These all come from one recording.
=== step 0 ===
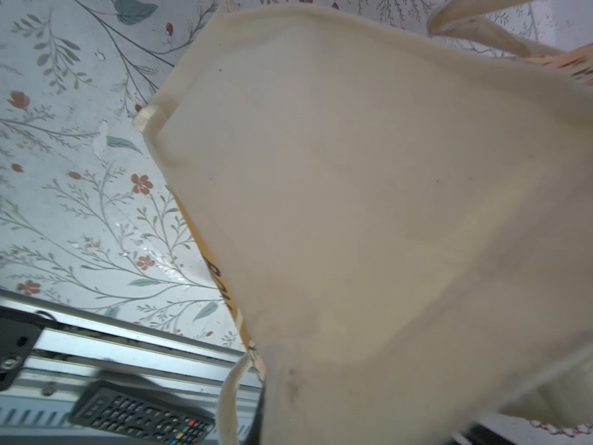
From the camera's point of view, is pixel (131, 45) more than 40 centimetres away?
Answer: nope
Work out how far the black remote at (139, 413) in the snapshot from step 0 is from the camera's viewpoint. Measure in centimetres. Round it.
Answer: 29 centimetres
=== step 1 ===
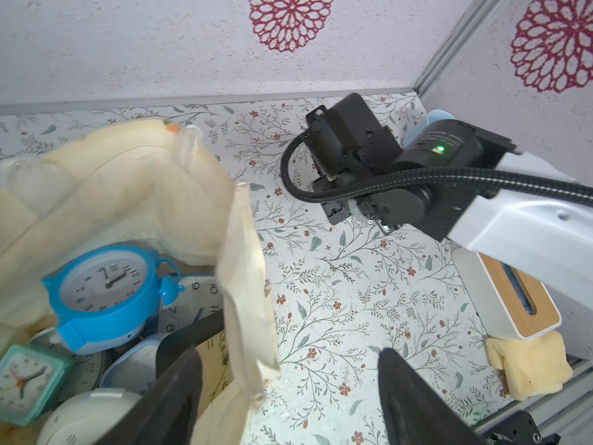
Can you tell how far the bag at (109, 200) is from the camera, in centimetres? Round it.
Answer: 25 centimetres
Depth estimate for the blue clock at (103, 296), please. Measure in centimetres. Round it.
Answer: 28 centimetres
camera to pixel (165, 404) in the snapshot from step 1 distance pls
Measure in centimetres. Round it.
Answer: 7 centimetres
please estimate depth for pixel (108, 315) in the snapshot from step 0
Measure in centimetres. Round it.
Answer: 26 centimetres
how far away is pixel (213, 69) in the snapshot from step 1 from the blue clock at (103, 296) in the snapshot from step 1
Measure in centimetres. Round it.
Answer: 45 centimetres
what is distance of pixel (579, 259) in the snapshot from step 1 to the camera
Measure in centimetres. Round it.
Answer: 14 centimetres
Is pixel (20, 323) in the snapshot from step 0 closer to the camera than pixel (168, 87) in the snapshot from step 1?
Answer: yep
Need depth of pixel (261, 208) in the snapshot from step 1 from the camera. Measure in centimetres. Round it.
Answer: 48 centimetres
